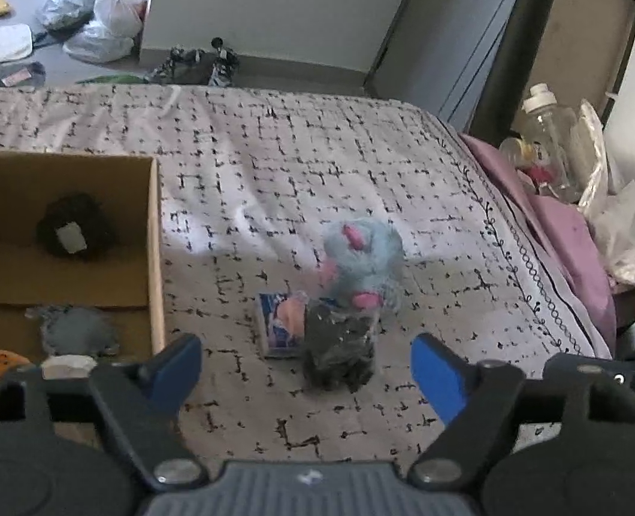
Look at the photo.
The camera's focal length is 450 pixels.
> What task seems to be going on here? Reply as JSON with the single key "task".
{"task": "moving small items between the bed and a cardboard box"}
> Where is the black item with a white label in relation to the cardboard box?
The black item with a white label is in the cardboard box.
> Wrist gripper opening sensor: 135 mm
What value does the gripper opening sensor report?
135 mm
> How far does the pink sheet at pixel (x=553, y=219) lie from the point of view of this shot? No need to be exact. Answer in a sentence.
Looking through the camera, the pink sheet at pixel (x=553, y=219) is about 25 in away.
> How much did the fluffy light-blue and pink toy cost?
Can't tell from the photo.
